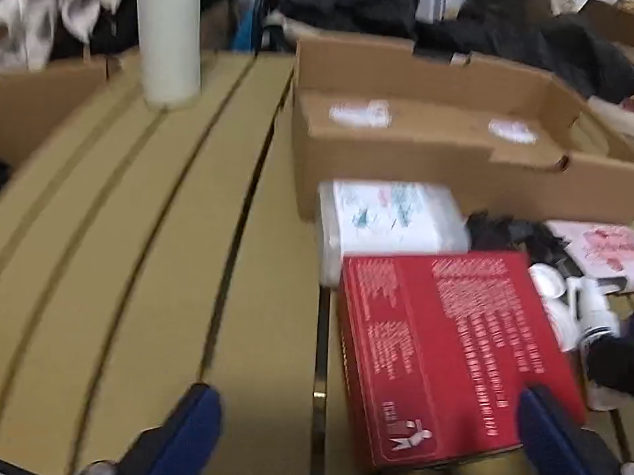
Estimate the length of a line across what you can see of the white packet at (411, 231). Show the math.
Physical span ~ 8.4 cm
Edge pixels: (321, 234), (467, 230)
Span in pixels = sqrt((467 - 321)**2 + (234 - 230)**2) = 146 px
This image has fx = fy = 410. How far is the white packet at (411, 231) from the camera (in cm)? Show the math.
Depth = focal length * physical span / span in pixels = 410 * 8.4 / 146 = 23.6 cm
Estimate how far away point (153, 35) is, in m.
0.299
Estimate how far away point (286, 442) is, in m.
0.176
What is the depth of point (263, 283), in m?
0.235
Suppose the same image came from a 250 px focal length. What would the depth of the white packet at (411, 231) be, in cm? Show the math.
Depth = focal length * physical span / span in pixels = 250 * 8.4 / 146 = 14.4 cm
